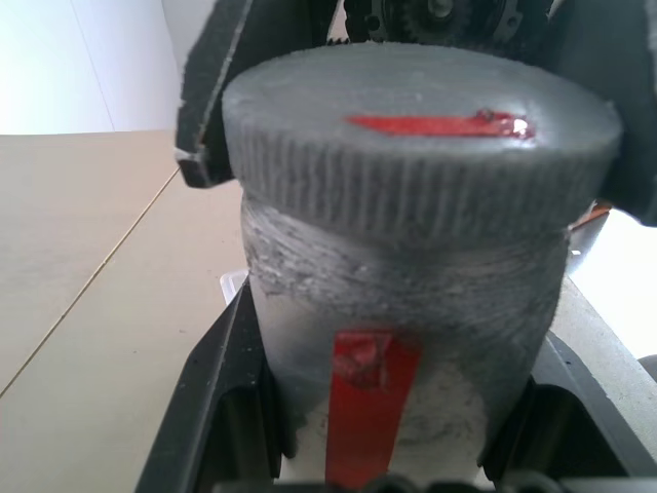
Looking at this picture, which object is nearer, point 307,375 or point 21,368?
point 307,375

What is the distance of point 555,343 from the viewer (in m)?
0.068

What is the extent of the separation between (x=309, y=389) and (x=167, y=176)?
50.9 cm

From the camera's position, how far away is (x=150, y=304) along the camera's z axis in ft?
0.998

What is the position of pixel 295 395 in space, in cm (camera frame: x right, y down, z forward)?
(-0.5, 2.2, 6.0)

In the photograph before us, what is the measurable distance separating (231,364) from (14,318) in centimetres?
32.4

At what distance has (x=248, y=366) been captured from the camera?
0.199 feet

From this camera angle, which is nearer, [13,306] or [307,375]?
[307,375]

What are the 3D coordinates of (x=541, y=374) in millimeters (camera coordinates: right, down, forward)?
(33, 20, 62)

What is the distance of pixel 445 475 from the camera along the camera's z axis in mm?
64

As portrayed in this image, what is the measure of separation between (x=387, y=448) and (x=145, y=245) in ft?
1.186

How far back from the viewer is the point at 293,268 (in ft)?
0.182

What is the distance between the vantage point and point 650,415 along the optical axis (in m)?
0.214

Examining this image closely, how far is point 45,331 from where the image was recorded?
28.5 cm

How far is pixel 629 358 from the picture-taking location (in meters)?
0.243

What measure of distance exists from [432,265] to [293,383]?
0.026 m

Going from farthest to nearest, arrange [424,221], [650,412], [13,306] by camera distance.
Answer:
1. [13,306]
2. [650,412]
3. [424,221]

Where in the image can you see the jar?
(411, 340)
